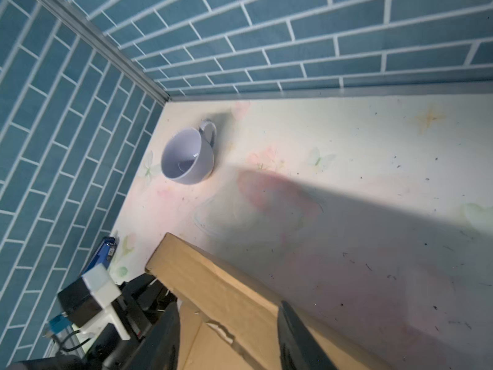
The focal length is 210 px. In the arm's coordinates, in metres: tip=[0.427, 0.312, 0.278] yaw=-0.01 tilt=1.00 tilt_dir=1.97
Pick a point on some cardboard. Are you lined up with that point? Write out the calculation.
Cardboard: at (234, 305)
Where the gripper would land if lowered vertically: (320, 298)
Offset right in the image: about -0.048 m
Offset up in the image: about -0.003 m
Image right, in the arm's axes = (cos(yaw), sin(yaw)) = (cos(-0.01), sin(-0.01)) = (1.000, -0.010)
Image up, in the arm's axes = (-sin(yaw), cos(yaw)) = (0.010, 1.000)
Move = offset right * image right + offset up * image up = -0.048 * (1.000, -0.010) + (-0.003) * (0.010, 1.000) = (-0.048, -0.003) m
Target = tip + move = (0.427, 0.312) + (-0.048, -0.003) = (0.379, 0.309) m
Distance to move = sqrt((-0.048)^2 + (-0.003)^2) = 0.048 m
Lined up (within 0.02 m)? 0.048 >= 0.02, so no
